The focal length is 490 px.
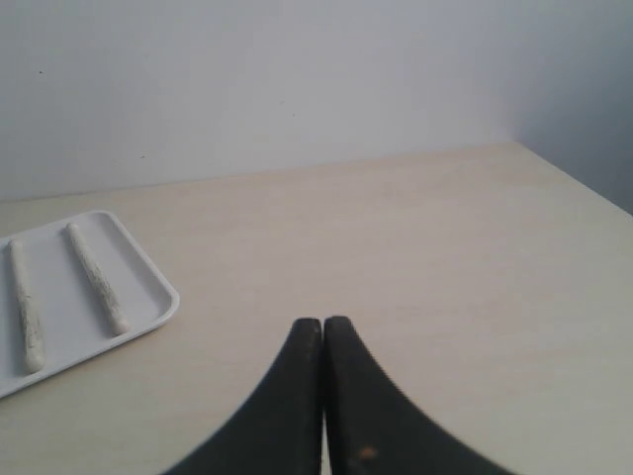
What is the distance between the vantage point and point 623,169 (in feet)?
2.637

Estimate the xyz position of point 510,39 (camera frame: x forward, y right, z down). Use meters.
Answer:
(0.660, 0.262, -0.240)

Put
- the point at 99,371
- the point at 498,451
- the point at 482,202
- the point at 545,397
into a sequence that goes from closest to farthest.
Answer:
the point at 498,451
the point at 545,397
the point at 99,371
the point at 482,202

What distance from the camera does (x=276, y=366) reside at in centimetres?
9.2

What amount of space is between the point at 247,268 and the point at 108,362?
15.3 cm

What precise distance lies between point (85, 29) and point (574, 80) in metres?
0.654

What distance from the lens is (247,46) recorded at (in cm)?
61.3

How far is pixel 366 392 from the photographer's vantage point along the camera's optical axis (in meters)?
0.082

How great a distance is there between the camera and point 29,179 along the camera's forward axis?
660 mm

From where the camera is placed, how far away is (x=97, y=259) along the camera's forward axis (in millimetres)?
519

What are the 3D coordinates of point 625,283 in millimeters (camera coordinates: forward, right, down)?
(444, 280, 59)

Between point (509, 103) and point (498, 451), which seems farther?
point (509, 103)

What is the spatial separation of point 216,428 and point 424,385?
0.149 metres

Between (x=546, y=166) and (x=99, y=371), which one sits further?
(x=546, y=166)

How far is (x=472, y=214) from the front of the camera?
56.5cm

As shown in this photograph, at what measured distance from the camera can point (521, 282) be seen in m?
0.451

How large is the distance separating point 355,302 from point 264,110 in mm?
330

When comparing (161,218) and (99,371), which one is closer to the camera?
(99,371)

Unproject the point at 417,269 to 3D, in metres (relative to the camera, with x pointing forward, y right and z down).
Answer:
(0.477, 0.100, 0.050)

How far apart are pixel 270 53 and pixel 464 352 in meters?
0.432

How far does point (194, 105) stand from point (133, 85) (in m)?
0.077

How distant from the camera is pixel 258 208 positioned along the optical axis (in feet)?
1.981

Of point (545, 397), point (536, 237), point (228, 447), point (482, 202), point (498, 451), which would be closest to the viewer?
point (228, 447)
